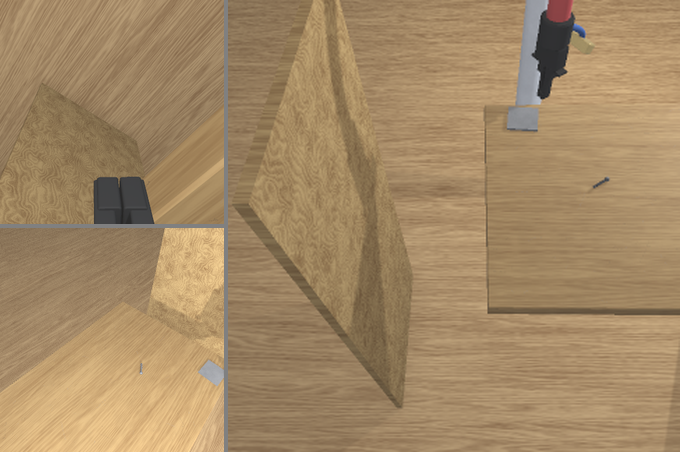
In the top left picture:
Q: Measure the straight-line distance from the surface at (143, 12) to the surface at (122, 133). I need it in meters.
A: 0.533 m
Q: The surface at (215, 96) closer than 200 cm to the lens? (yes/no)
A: yes
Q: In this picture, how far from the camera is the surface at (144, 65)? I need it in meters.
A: 1.084 m
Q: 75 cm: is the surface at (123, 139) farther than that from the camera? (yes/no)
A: yes
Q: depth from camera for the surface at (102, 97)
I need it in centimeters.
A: 114.2 cm
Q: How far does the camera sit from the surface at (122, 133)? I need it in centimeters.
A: 122.5 cm
